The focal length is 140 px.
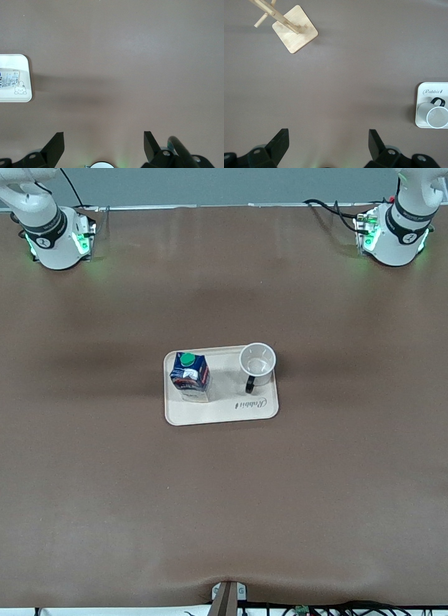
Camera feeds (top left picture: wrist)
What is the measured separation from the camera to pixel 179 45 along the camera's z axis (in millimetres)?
572

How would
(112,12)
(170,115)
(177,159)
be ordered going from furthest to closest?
(170,115), (112,12), (177,159)

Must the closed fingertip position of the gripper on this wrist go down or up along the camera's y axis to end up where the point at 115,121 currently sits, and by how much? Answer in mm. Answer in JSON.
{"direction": "down", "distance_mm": 115}

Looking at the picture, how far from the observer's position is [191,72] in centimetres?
59.3

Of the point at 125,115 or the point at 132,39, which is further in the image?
the point at 125,115

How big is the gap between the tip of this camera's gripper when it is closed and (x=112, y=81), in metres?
0.452

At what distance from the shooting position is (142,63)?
591mm

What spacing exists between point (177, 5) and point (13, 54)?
2.385 feet

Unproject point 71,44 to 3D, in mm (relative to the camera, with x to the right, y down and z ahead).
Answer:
(-178, -174, 583)

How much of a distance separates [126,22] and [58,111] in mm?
506

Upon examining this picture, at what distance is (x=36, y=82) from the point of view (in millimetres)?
619

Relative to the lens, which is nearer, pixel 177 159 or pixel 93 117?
pixel 177 159

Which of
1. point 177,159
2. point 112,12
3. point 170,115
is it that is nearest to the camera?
point 177,159

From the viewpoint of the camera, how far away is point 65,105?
636mm

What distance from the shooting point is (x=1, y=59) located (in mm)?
598

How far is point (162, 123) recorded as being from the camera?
25.24 inches

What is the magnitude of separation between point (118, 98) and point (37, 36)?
0.446 metres

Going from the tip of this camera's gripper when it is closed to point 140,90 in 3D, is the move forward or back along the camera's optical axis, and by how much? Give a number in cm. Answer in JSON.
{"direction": "forward", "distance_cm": 45.0}

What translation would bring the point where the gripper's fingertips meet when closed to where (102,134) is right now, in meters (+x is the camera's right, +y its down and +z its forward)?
(-0.040, 0.183, 0.497)

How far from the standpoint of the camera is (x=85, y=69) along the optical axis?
1.977 ft

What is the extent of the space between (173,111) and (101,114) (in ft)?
1.107

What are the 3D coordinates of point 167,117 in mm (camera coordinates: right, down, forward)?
(256, 155, 635)

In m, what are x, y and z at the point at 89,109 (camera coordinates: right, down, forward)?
(-0.108, 0.120, 0.638)

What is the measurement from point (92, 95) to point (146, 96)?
24.5cm

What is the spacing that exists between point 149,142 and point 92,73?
0.508 m

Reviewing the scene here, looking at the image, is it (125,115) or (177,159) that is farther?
(125,115)

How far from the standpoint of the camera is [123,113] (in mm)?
637
